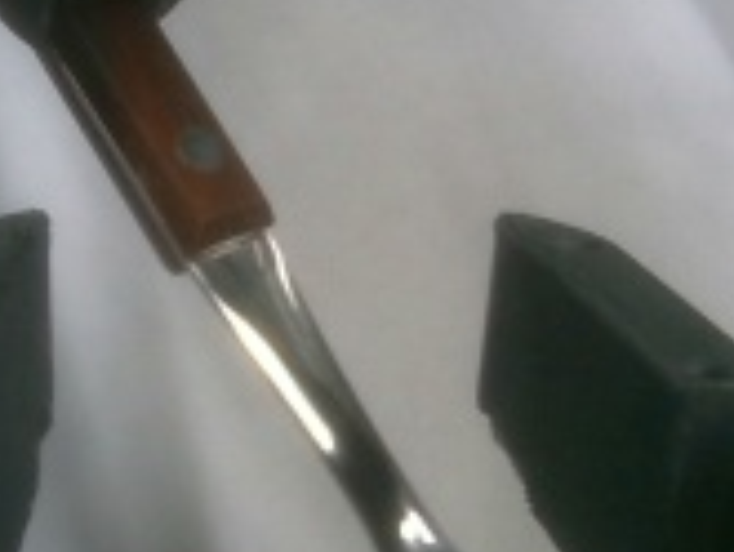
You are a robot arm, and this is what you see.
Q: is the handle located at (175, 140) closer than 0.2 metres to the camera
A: yes
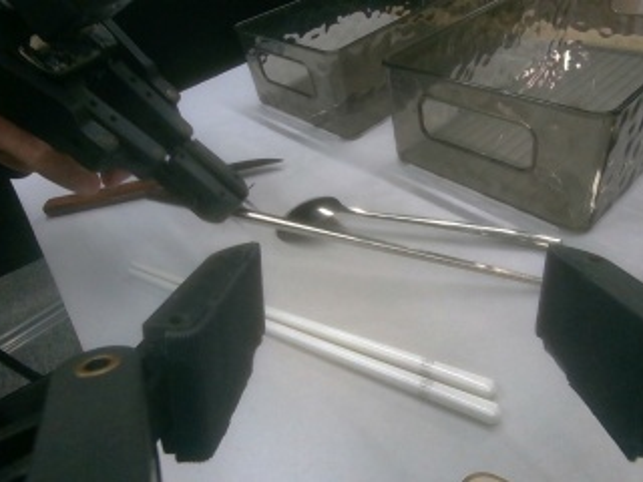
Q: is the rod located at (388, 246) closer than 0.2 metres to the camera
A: no
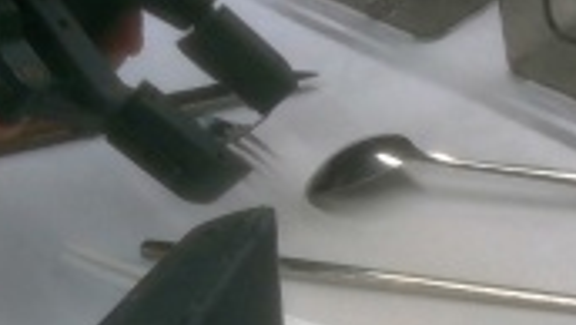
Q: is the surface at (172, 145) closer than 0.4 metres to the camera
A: yes
